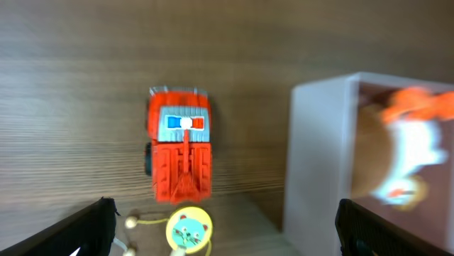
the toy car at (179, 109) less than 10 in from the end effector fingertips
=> Yes
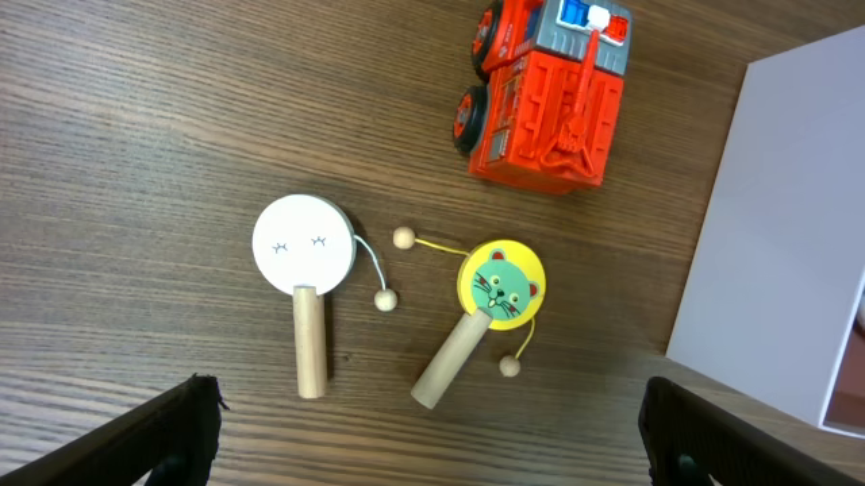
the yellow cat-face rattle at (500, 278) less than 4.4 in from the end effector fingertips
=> No
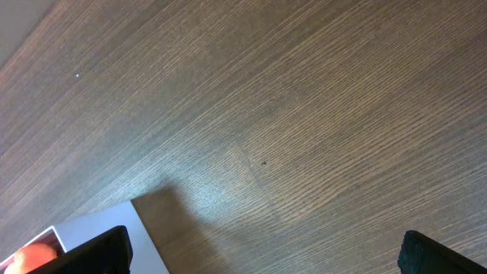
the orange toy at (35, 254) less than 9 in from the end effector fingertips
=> No
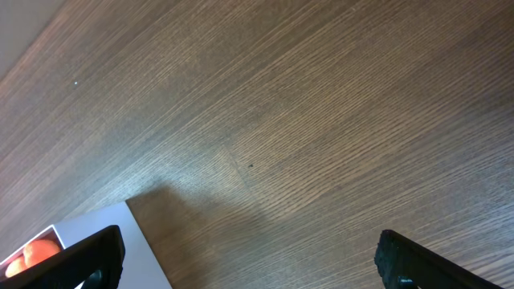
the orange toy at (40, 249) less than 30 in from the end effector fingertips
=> Yes
